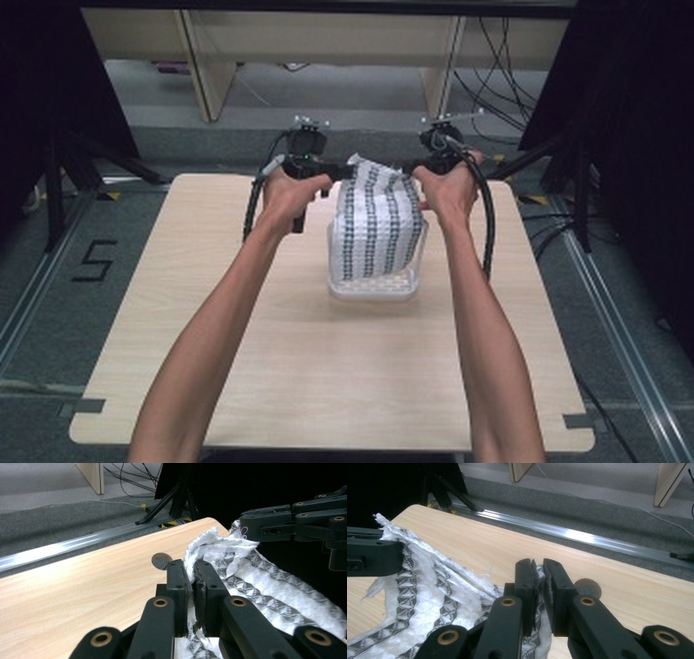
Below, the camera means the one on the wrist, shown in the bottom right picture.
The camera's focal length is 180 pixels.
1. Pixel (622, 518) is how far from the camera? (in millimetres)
1237 millimetres
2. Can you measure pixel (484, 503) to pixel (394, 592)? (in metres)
1.501 metres
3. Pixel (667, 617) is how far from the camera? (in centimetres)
27.7 centimetres
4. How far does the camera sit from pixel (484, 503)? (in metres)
1.504 metres
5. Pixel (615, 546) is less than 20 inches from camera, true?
No
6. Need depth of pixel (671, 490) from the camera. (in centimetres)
115.2 centimetres
